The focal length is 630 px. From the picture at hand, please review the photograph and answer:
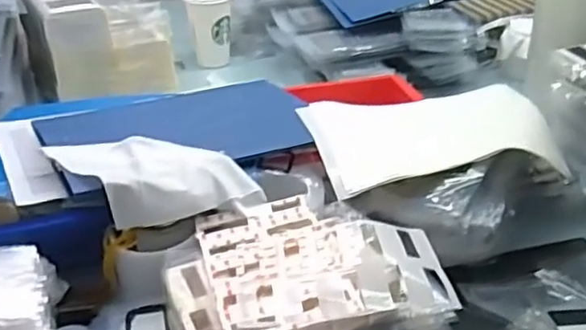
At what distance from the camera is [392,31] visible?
1026 millimetres

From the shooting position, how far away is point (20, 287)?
51.0 centimetres

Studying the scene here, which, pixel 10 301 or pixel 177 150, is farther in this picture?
pixel 177 150

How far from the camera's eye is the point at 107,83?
1.00 m

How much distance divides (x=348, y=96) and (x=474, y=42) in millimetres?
345

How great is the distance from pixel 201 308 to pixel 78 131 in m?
0.38

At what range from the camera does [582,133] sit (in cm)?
77.1

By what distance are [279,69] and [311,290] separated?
0.67 meters

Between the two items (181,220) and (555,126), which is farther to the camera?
(555,126)

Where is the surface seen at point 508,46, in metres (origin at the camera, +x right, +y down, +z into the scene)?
(0.385, -0.210, 1.092)

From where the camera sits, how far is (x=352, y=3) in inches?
44.60

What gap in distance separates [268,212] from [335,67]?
445 millimetres

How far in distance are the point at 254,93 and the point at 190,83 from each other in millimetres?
279

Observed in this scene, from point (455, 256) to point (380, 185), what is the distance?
111 mm

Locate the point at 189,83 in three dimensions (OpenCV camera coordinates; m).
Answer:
(-0.181, -0.148, 1.141)

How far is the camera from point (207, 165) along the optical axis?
0.63 m

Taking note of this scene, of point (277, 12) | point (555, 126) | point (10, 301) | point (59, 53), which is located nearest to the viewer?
point (10, 301)

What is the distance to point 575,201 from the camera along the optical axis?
740mm

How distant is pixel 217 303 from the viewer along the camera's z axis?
0.52 metres

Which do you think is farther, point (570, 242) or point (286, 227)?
point (570, 242)

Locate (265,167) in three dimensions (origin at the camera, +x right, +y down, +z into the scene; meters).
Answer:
(-0.028, 0.002, 0.681)

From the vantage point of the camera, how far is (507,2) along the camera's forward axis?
118.6 centimetres

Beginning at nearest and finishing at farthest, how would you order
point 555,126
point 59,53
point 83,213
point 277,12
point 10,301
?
point 10,301 → point 83,213 → point 555,126 → point 59,53 → point 277,12
